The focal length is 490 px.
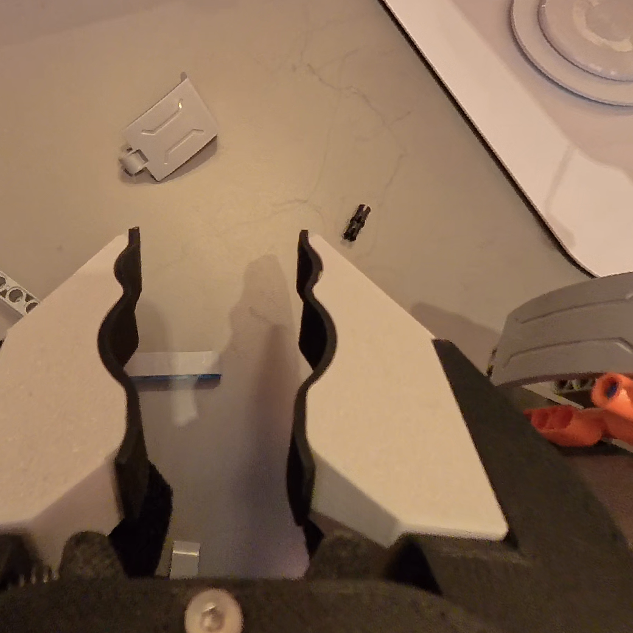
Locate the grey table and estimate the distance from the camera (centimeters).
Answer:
(14, 90), 18.0 centimeters

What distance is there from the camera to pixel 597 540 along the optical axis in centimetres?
7.1

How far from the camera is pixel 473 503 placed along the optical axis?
2.85 inches

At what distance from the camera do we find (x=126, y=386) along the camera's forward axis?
78 millimetres

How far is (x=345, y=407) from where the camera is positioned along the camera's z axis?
0.08 meters

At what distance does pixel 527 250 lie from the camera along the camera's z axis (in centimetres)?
21.6

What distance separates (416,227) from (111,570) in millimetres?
176

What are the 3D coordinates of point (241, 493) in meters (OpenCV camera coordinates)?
(-0.026, 0.056, 0.161)

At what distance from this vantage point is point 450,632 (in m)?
0.06

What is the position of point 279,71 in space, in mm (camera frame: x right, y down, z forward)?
(-19, -112, 215)

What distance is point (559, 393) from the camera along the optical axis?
5.44 inches

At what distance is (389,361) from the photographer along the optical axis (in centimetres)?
9.3

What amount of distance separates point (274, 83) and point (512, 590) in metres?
0.20
